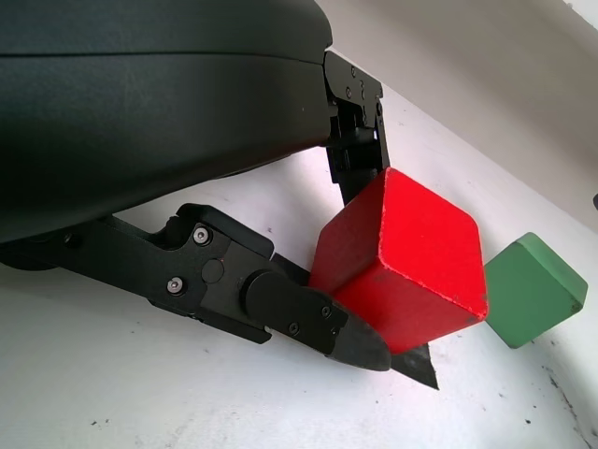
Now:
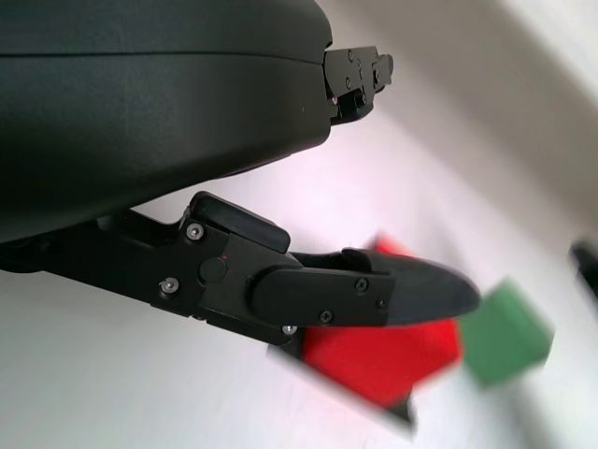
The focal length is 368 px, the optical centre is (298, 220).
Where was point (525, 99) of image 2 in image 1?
[545, 48]
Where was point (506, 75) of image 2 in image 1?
[522, 24]
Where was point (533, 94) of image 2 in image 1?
[553, 41]
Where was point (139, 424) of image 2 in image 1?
[122, 369]
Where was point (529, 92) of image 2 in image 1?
[548, 39]
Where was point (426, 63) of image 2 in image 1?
[433, 20]
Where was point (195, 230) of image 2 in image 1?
on the gripper
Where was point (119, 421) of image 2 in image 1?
[98, 366]
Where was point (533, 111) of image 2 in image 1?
[555, 61]
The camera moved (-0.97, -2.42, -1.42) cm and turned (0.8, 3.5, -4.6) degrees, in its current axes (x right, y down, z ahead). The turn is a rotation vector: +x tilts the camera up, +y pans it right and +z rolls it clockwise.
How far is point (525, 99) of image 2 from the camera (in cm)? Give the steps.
Same point in image 1: (545, 48)
Lens distortion: small
Without the rotation = (545, 48) rotated by (-0.8, -3.5, 4.6) degrees = (524, 79)
Disparity in y = 79 - 99 = -20 px
Pixels from centre = 79 - 220 = -141 px
Depth = (focal length * move down - pixels from centre * move ahead) / disparity = (368 * (-2.42) - (-141) * (-1.42)) / (-20) = (-890.56 - 200.22) / (-20) = -1090.78 / (-20) = 54.5 cm
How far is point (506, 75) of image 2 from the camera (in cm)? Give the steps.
Same point in image 1: (522, 24)
Lens distortion: small
Without the rotation = (522, 24) rotated by (-0.8, -3.5, 4.6) degrees = (505, 54)
Disparity in y = 54 - 75 = -21 px
Pixels from centre = 54 - 220 = -166 px
Depth = (focal length * move down - pixels from centre * move ahead) / disparity = (368 * (-2.42) - (-166) * (-1.42)) / (-21) = (-890.56 - 235.72) / (-21) = -1126.28 / (-21) = 53.6 cm
